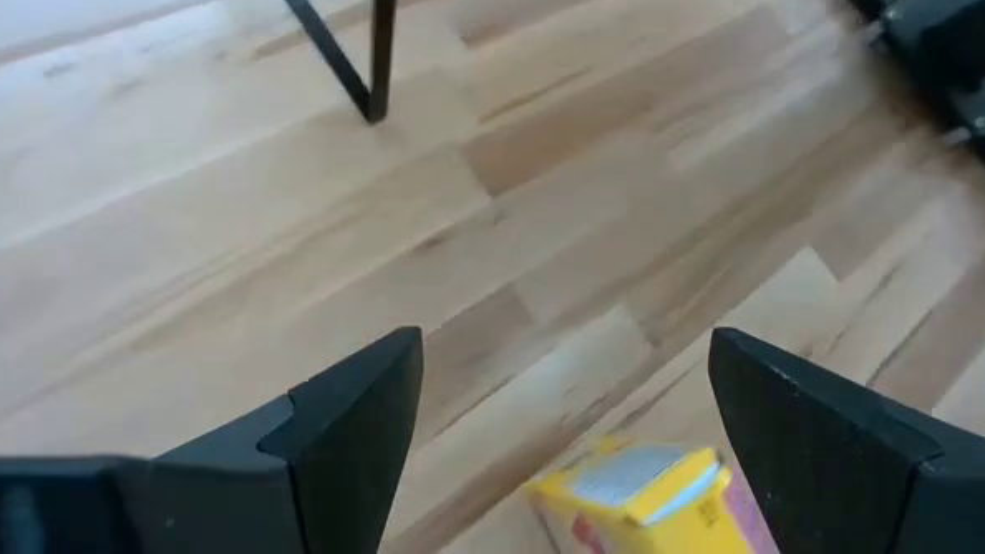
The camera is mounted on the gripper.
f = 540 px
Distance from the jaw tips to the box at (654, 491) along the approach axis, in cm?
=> 3
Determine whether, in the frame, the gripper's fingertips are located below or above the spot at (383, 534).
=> above
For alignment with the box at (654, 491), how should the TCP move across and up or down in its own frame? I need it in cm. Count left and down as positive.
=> (-3, 7)
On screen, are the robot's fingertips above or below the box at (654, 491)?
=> above
